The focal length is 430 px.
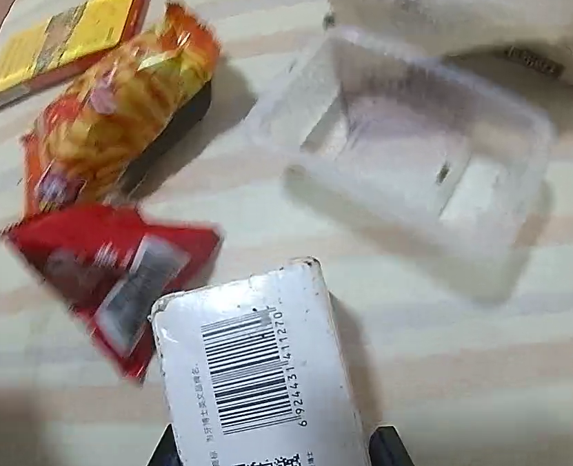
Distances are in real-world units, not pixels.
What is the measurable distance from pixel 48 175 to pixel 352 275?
0.128m

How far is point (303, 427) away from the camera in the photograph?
0.090 meters

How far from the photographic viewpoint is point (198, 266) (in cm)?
15.0

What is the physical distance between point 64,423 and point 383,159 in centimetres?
15.7

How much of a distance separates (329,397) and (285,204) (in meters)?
0.077

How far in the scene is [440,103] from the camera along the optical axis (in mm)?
154

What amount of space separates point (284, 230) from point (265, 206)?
0.012 m

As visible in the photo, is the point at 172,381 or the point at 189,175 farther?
the point at 189,175

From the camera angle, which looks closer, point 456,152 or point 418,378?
point 418,378

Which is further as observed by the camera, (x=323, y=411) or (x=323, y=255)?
(x=323, y=255)

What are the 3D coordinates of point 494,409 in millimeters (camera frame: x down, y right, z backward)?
(52, 67, -114)

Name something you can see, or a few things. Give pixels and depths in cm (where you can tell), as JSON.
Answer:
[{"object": "orange chip bag", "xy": [118, 112]}, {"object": "red wrapper", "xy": [118, 271], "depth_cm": 13.8}, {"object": "clear plastic tray", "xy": [414, 154]}, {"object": "yellow box", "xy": [63, 41], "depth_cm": 20.7}, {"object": "cream bag", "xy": [511, 2]}, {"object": "barcode", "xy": [269, 416], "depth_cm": 9.2}]

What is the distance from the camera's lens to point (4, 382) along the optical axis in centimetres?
14.9

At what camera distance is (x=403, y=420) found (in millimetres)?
119

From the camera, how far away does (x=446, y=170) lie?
0.479ft

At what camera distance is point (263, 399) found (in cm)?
9.3

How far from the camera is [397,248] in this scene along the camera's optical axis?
13.9 cm

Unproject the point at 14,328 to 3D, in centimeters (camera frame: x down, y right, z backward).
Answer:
(3.6, -12.0, -15.6)
